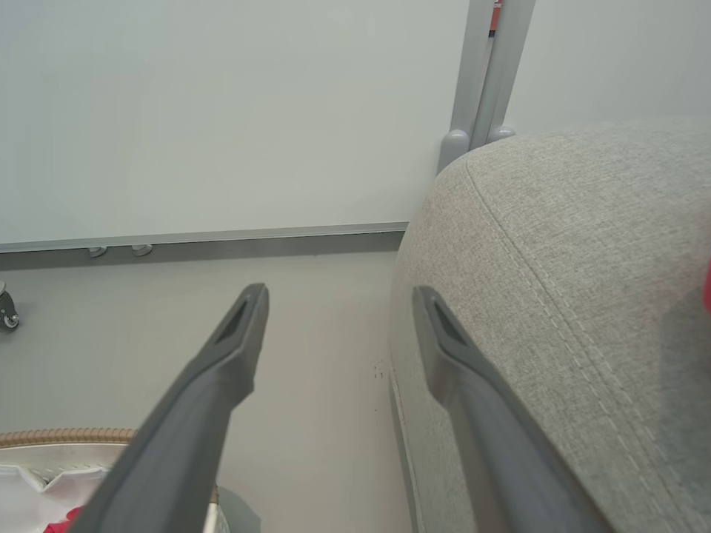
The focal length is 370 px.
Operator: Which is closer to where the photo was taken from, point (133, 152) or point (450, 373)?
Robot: Point (450, 373)
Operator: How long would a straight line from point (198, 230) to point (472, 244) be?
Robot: Approx. 51.5 cm
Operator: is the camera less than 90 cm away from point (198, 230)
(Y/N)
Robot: Y
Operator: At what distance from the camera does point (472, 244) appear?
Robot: Approx. 22.6 cm
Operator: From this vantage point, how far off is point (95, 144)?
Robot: Approx. 49.6 cm
